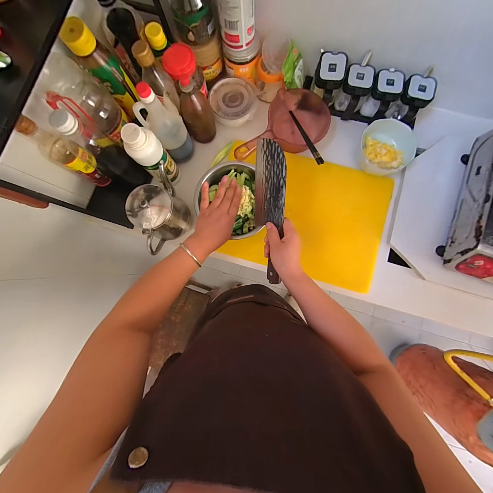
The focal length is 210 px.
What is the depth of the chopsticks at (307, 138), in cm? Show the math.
Edges: (289, 110), (322, 164)
Actual size ≈ 16.9 cm
Size in pixels = √((322 - 289)² + (164 - 110)²) = 63 px
Distance from the camera = focal length × actual size / size in pixels = 210 × 16.9 / 63 = 56.3 cm
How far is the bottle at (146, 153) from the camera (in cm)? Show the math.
Edges: (122, 127), (180, 178)
Actual size ≈ 19.4 cm
Size in pixels = √((180 - 122)² + (178 - 127)²) = 77 px
Distance from the camera = focal length × actual size / size in pixels = 210 × 19.4 / 77 = 52.9 cm
